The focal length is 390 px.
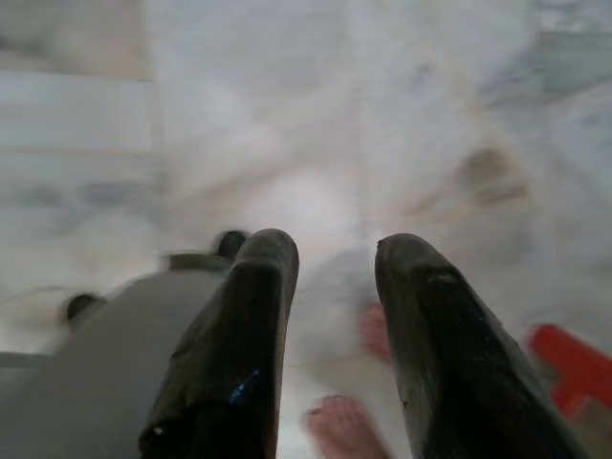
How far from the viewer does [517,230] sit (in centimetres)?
78.9

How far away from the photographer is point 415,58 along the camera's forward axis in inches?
24.87

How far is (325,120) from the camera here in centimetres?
62.0

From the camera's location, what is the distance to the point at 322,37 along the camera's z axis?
24.08 inches

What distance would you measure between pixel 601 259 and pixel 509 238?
27.5 cm

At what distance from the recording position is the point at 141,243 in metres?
0.604

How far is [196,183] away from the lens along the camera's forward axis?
1.994 feet

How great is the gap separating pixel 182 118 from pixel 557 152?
75.9 centimetres

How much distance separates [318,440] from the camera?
51.1 cm

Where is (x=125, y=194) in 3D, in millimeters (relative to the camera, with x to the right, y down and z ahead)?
(-278, -47, 597)

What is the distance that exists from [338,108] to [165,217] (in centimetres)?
32.7

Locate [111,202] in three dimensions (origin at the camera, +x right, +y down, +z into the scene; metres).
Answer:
(-0.299, -0.035, 0.596)

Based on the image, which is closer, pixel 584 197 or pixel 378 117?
pixel 378 117

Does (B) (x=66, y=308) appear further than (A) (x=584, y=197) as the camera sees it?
No

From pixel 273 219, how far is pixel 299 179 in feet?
0.258

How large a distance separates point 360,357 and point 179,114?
499 mm

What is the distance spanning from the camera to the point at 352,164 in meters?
0.629

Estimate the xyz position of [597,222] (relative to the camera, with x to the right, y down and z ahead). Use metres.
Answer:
(0.663, -0.005, 0.853)

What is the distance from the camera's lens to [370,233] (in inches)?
25.26

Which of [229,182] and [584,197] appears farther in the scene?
[584,197]

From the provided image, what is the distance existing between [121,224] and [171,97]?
214 mm
